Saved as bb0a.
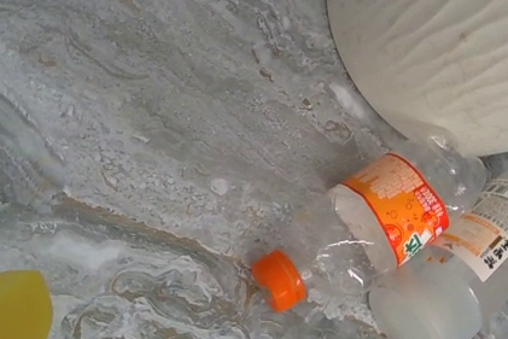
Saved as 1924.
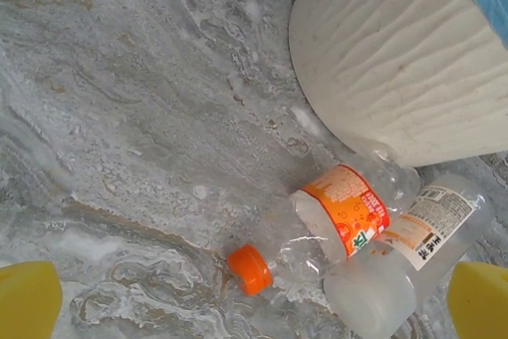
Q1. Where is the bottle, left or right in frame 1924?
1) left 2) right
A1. 2) right

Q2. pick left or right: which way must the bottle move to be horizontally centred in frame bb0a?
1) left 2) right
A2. 1) left

